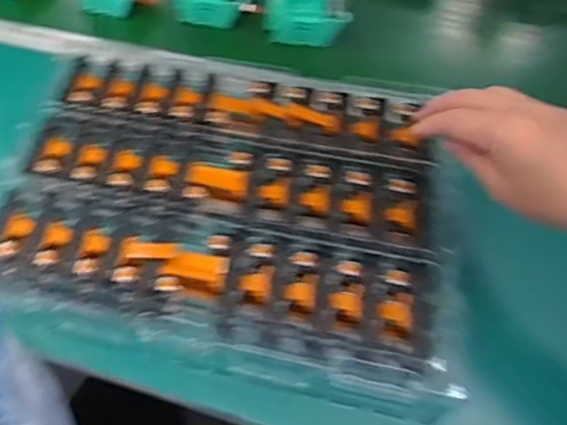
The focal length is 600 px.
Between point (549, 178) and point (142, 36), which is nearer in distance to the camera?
point (549, 178)

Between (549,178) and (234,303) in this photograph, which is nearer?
(549,178)

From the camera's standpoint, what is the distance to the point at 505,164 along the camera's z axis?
41.2 centimetres

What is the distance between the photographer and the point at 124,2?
662mm

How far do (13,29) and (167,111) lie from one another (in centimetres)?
26.0

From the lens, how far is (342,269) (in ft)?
1.537

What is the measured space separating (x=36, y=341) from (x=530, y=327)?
1.251ft

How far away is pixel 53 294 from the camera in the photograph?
44.8 cm

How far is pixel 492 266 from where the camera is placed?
1.745ft

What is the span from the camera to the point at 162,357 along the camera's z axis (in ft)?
1.468

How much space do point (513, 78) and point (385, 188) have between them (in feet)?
2.047

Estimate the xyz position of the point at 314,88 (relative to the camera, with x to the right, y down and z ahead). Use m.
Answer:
(0.026, -0.117, 0.569)

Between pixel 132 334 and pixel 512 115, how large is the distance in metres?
0.297

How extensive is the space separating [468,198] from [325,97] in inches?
5.84

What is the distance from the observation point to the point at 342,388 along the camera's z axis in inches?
17.53

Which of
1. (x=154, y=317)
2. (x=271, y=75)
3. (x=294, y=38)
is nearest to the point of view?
(x=154, y=317)

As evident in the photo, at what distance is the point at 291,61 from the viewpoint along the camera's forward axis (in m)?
0.867

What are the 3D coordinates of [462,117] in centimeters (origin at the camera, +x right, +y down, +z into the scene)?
(11.4, -6.4, 41.8)

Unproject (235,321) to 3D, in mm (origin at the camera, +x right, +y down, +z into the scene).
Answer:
(-38, 78, 451)

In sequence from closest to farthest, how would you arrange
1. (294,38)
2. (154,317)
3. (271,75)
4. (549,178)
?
(549,178) < (154,317) < (271,75) < (294,38)

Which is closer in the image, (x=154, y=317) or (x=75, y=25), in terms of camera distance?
(x=154, y=317)

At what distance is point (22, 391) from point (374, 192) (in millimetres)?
315

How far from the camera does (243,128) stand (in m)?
0.530
